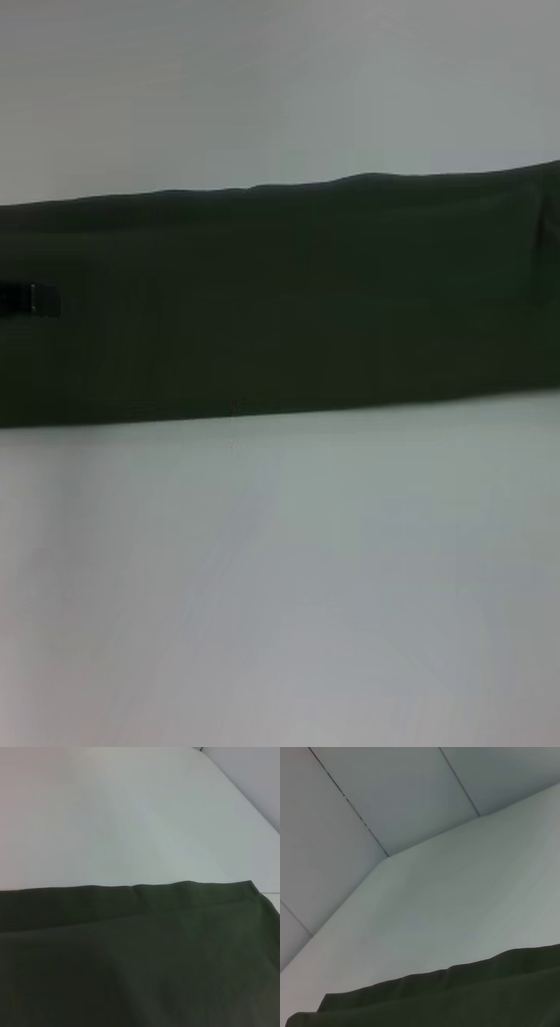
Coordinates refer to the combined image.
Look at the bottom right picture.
Prompt: need distance pixel [518, 1015] to the shirt at [521, 998]
[m] Number only.
Response: 0.020

Prompt: Next, the distance between pixel [414, 966] and pixel [398, 843]. [m] Number only.
Response: 0.702

Prompt: Say whether pixel [518, 1015] sits closer to the lens than pixel [398, 843] does. (Y/N)
Response: Y.

Prompt: What is the distance between the camera and pixel [290, 827]? [m] Number only.
Response: 1.076

Prompt: How much farther from the camera is pixel [414, 966] than the shirt at [521, 998]? [m] Number only.
Response: 0.198

Prompt: Okay, pixel [353, 864] versus pixel [282, 905]: which one's closer to the camera?
Response: pixel [282, 905]

